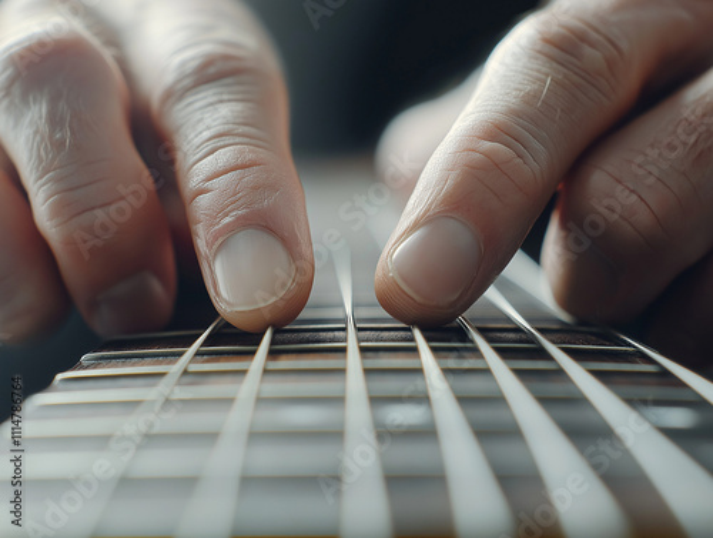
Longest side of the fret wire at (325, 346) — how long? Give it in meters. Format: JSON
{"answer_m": 0.065}

